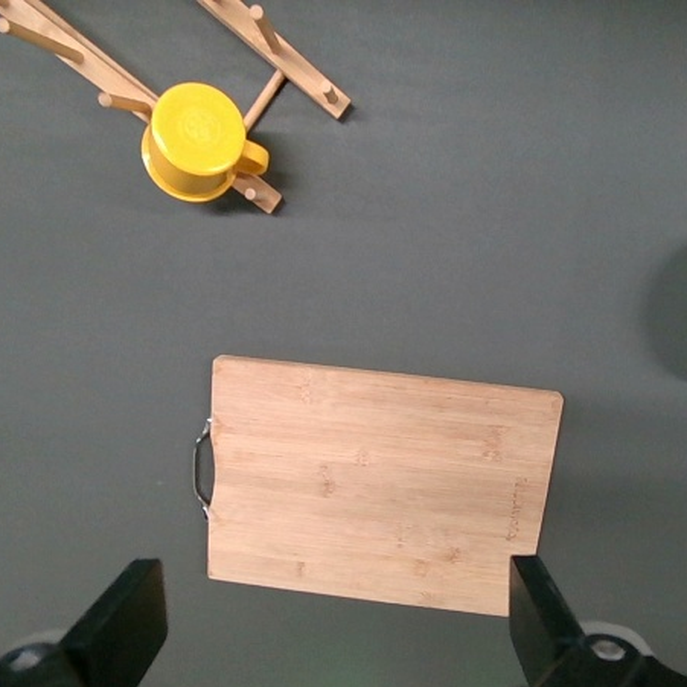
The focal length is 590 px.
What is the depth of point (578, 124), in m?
0.504
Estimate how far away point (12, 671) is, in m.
0.101
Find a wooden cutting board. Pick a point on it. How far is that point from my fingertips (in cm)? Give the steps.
Where the fingertips would meet: at (339, 595), depth ~ 16.4 cm
Wooden cutting board: at (366, 486), depth ~ 58.2 cm
Ahead = object depth - fingertip depth = 58.2 - 16.4 = 41.8 cm
Right of the fingertips ~ 0.1 cm
Down from the fingertips ~ 5.1 cm
Straight-line distance = sqrt(ahead**2 + right**2 + down**2) = sqrt(41.8**2 + 0.1**2 + 5.1**2) = 42.1 cm
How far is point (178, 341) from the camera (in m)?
0.571
